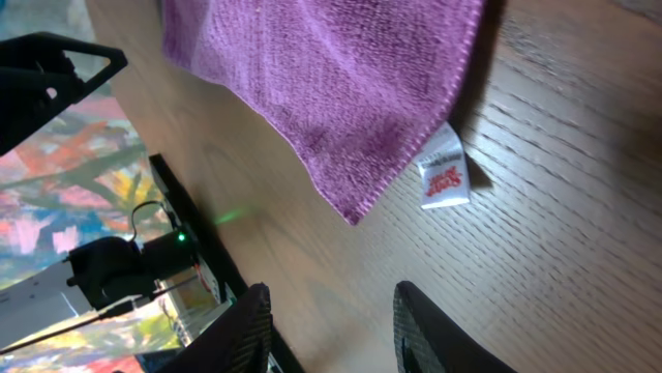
fingertips to the small white tag at (440, 160) along approach axis: 5.4 cm.
sideways alignment to the fluffy purple cloth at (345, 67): 0.8 cm to the right.
hand lateral shift for the small white tag at (440, 160): 4.4 cm to the right.
axial distance tip to the fluffy purple cloth: 9.0 cm.
